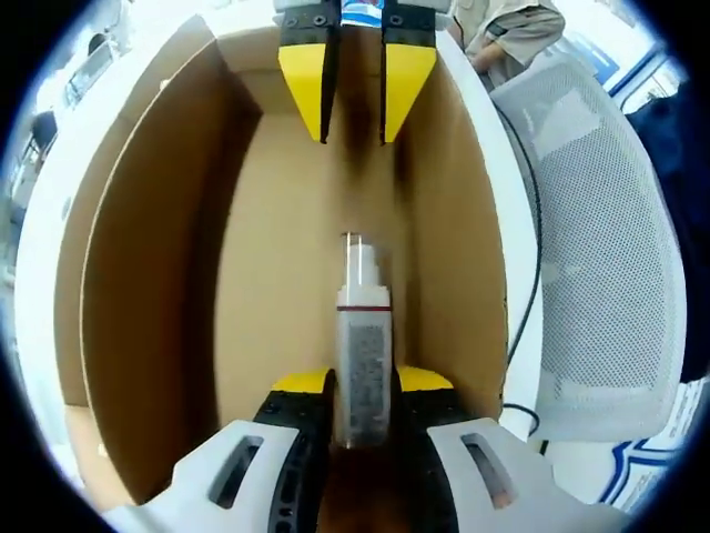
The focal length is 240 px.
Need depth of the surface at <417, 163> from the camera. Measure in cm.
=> 14.0 cm, roughly.
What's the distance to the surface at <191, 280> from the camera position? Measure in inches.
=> Maybe 4.8 in.
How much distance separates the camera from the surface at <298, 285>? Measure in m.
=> About 0.136 m.
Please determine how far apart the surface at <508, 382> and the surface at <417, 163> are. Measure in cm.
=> Somewhere around 18.0 cm.
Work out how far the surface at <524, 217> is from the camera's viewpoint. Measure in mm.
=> It's 182 mm away.
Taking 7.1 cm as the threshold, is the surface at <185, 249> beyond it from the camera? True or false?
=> True
